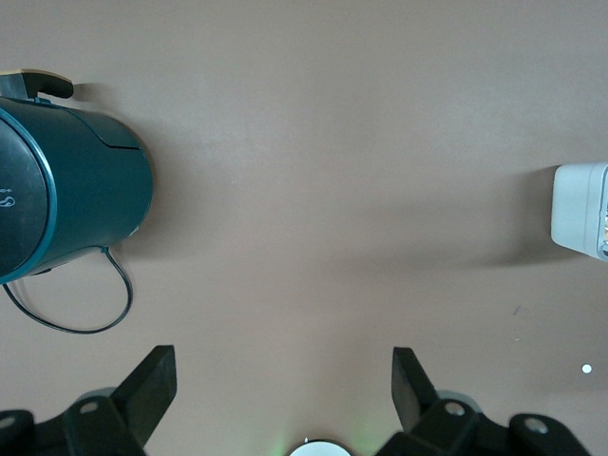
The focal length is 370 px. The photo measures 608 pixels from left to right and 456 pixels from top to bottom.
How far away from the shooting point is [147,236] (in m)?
0.658

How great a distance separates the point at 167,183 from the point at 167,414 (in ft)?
1.488

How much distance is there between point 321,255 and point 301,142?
201 mm

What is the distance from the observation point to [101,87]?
61.4 cm

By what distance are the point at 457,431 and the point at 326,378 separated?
65.3 centimetres

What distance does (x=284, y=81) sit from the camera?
2.007ft

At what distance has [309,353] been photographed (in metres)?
0.697

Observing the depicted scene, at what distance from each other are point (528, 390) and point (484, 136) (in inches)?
19.58

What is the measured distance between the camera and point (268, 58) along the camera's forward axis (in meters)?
0.605

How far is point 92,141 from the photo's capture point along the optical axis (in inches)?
19.05

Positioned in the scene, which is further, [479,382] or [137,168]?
[479,382]

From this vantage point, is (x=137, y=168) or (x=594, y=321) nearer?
(x=137, y=168)

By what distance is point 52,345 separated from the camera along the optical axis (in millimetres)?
696

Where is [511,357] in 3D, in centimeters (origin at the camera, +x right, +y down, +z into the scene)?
(39.1, 24.0, 69.8)

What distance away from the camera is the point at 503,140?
24.72 inches

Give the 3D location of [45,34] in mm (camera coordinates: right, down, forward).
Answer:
(-429, -323, 599)
